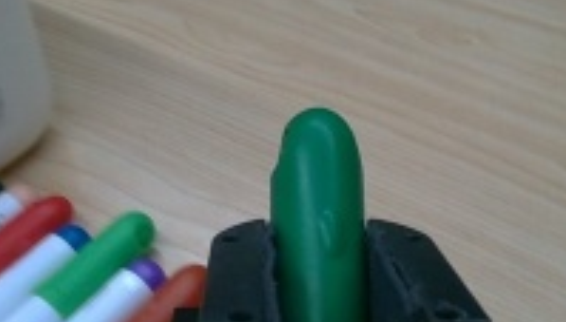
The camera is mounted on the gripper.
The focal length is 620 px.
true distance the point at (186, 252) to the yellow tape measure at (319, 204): Yellow tape measure not found
point-to-point distance the point at (300, 104)–the point at (248, 206): 6.8 centimeters
